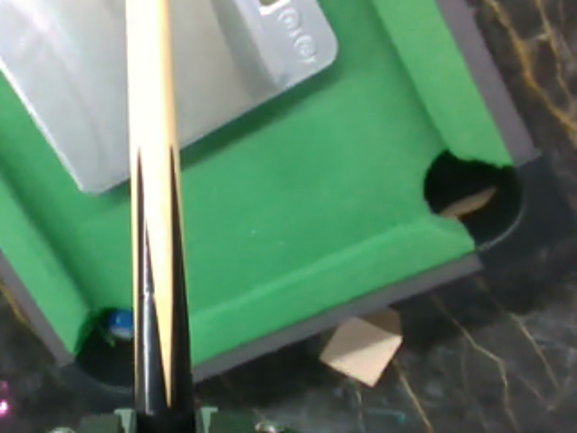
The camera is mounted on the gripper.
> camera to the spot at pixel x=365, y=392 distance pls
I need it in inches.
Roughly 18 in from the viewpoint.
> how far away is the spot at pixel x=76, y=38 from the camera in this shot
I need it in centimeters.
32 cm.
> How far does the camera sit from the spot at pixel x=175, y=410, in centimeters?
About 16 cm.
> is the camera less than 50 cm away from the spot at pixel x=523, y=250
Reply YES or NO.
YES.
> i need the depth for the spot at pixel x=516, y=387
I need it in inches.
Somewhere near 18 in.
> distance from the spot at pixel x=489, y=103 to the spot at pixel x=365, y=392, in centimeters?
Estimated: 19 cm.
